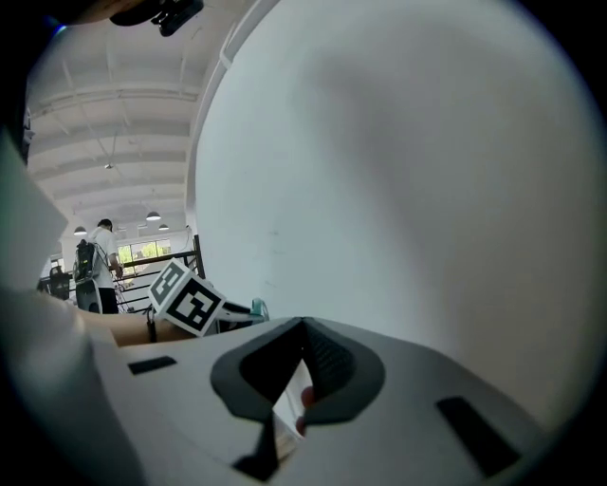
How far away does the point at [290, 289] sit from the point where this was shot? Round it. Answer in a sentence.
The distance between the lens and the point at [290, 289] is 9 inches.
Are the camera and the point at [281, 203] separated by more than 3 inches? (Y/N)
Y
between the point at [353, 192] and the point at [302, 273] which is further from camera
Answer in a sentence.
Ranking the point at [353, 192] and the point at [302, 273] by depth, the farther comes out as the point at [302, 273].
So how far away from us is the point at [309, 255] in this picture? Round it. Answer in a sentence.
Measured from the camera, the point at [309, 255] is 7 inches away.
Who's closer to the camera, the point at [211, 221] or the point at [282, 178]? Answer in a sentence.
Comparing the point at [211, 221] with the point at [282, 178], the nearer to the camera is the point at [282, 178].
